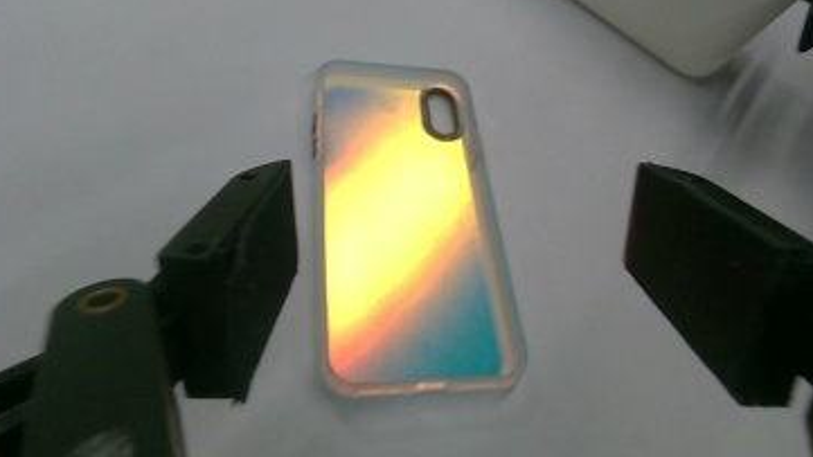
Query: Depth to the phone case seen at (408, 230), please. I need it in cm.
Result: 20.0 centimeters
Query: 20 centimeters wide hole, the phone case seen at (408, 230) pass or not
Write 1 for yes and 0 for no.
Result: 1
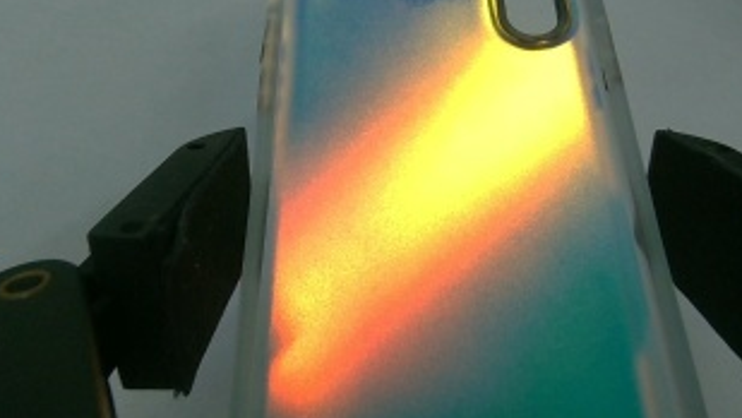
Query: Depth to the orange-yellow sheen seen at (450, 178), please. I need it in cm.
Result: 8.7 centimeters
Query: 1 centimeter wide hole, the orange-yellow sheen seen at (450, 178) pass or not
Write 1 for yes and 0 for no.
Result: 0
